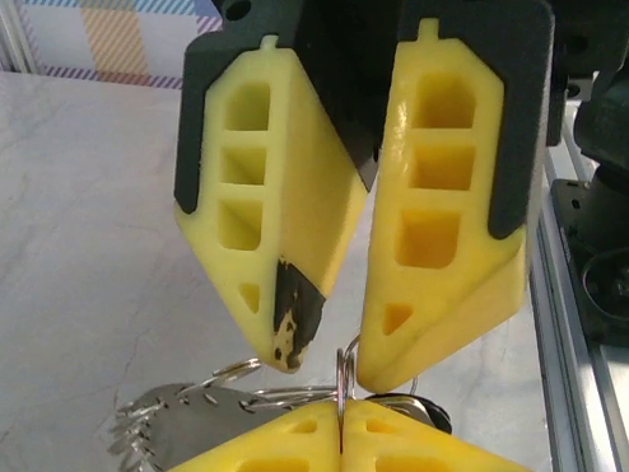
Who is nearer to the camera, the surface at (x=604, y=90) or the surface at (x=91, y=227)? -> The surface at (x=604, y=90)
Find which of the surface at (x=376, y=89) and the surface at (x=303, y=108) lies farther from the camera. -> The surface at (x=376, y=89)
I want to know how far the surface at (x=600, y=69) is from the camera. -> 11.2 centimetres
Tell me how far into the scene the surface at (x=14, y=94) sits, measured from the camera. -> 64.9 centimetres
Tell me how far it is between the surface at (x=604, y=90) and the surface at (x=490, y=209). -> 28.4 centimetres
